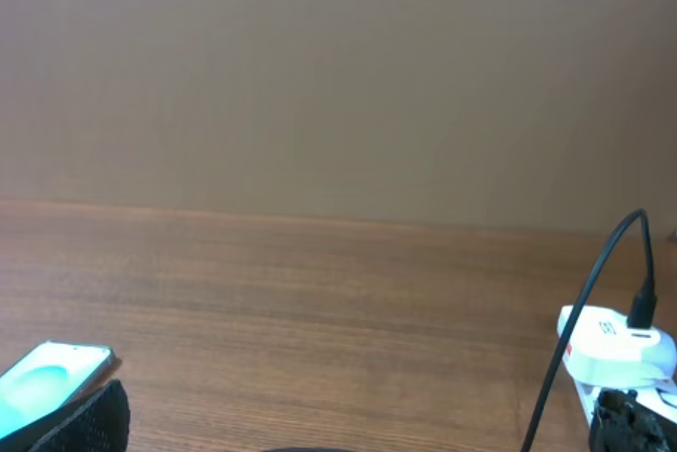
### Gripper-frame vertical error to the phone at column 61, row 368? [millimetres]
down 174

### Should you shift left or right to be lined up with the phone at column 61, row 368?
left

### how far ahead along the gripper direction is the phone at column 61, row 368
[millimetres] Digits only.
218

